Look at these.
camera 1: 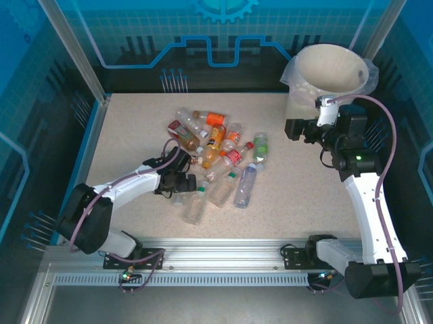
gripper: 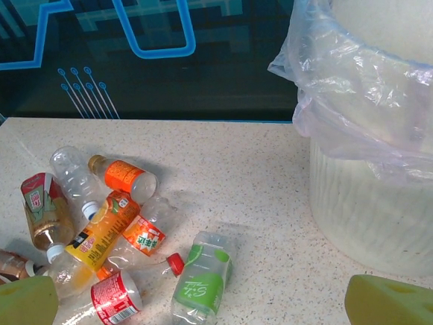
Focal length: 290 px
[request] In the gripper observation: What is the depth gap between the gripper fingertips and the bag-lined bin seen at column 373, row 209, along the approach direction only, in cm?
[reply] 16.6 cm
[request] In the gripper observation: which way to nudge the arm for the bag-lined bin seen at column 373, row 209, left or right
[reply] right
